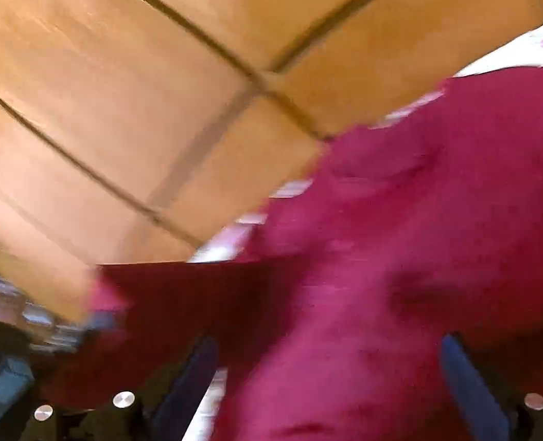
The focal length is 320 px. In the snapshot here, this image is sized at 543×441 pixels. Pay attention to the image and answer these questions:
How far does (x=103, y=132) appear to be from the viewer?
21.16 inches

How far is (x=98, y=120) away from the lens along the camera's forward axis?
518 mm

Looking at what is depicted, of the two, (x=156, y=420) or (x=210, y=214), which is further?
(x=210, y=214)

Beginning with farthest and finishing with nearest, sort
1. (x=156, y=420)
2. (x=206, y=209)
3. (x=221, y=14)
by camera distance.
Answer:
(x=206, y=209), (x=221, y=14), (x=156, y=420)

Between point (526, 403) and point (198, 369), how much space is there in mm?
108

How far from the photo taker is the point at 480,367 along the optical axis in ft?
0.247

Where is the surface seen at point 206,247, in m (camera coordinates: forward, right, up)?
(0.715, -0.150, -0.061)

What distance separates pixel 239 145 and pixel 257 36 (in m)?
0.184

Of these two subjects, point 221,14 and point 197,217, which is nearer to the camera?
point 221,14

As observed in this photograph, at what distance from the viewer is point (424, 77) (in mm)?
350

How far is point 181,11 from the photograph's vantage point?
36.0cm

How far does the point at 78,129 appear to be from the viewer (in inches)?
21.22

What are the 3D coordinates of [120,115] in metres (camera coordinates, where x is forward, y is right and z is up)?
(0.504, -0.277, 0.192)

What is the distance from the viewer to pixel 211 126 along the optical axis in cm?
49.1

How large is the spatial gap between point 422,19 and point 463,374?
38.9cm

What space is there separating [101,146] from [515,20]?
714mm

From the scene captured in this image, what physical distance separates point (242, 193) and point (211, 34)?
11.42 inches

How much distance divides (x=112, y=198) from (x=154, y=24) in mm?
412

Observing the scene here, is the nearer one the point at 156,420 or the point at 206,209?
the point at 156,420

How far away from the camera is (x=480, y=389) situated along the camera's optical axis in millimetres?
69

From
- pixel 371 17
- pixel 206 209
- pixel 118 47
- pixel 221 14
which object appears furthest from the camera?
pixel 206 209

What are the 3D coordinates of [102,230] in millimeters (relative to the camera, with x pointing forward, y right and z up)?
(763, -455, -14)

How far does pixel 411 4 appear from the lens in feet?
0.948
